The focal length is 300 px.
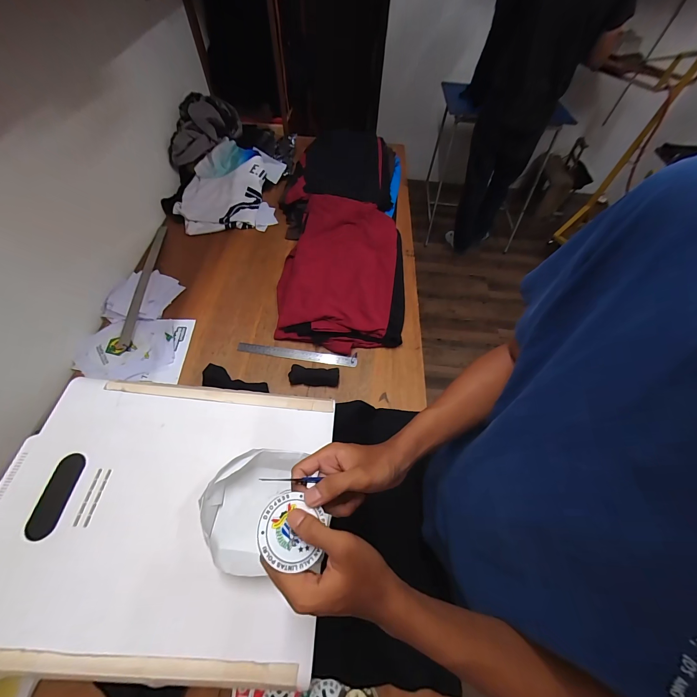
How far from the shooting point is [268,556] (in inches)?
10.92

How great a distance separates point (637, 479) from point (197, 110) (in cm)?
145.9

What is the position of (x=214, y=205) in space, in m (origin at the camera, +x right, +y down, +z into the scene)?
(-0.486, -0.520, 1.105)

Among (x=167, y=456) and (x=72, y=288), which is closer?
(x=167, y=456)

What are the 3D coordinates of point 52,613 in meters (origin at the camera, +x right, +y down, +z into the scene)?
(-0.395, 0.354, 0.407)

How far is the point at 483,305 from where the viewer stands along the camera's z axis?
6.770 feet

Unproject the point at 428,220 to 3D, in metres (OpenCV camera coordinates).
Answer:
(0.656, -1.053, 2.517)

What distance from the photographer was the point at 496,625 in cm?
30.3

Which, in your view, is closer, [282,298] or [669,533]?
[669,533]

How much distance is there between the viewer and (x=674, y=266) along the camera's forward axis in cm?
21.5

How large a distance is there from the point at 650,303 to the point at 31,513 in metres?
0.796

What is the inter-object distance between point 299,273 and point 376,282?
0.794 feet

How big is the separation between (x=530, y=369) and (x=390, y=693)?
1.934 feet

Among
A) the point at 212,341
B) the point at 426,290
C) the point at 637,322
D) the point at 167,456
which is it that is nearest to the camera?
the point at 637,322

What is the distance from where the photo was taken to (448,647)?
270 mm

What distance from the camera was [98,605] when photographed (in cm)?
41.4

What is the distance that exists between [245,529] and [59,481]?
312mm

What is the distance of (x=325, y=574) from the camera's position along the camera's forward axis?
280mm

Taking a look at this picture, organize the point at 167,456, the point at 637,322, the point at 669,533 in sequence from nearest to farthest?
the point at 669,533
the point at 637,322
the point at 167,456

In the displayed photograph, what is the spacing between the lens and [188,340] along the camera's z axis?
2.769ft

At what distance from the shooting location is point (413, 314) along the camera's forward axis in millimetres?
945

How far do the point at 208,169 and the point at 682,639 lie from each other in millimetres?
1440

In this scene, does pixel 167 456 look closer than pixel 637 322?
No
